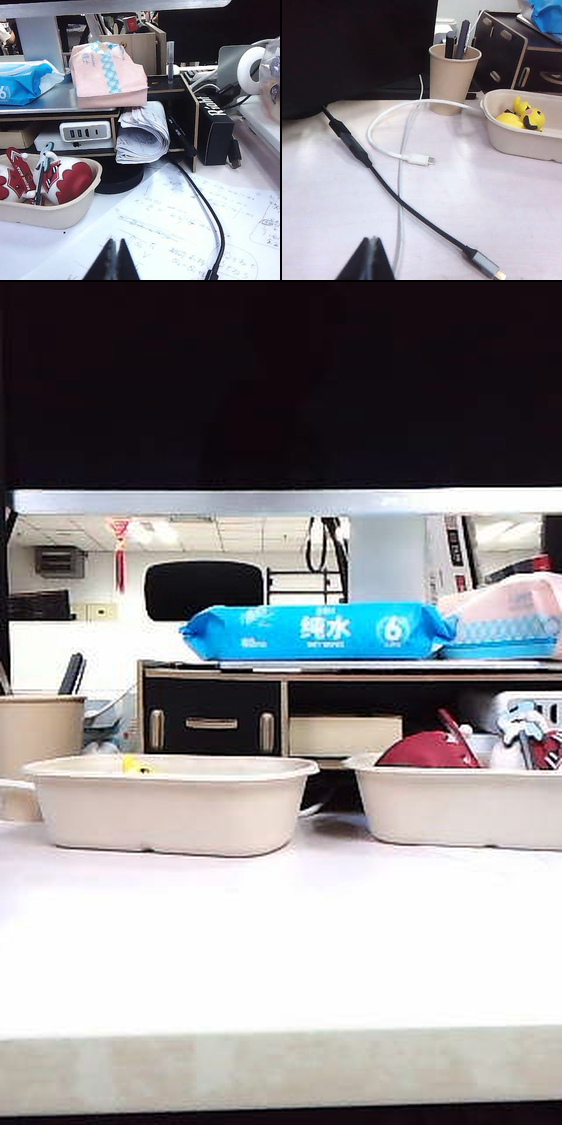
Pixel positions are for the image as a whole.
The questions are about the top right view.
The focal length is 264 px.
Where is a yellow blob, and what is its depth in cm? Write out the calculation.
Position in the image: (510, 120)
Endpoints: (498, 115), (522, 123)
Size in pixels = √((522 - 498)² + (123 - 115)²) = 25 px
Real size ≈ 3.1 cm
Distance = focal length · real size / size in pixels = 264 · 3.1 / 25 = 32.7 cm
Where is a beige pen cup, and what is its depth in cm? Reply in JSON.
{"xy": [453, 70], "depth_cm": 36.2}
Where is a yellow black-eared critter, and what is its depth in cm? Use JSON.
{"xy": [530, 115], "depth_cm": 33.3}
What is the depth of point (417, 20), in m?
0.354
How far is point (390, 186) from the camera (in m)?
0.286
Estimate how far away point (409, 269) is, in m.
0.214
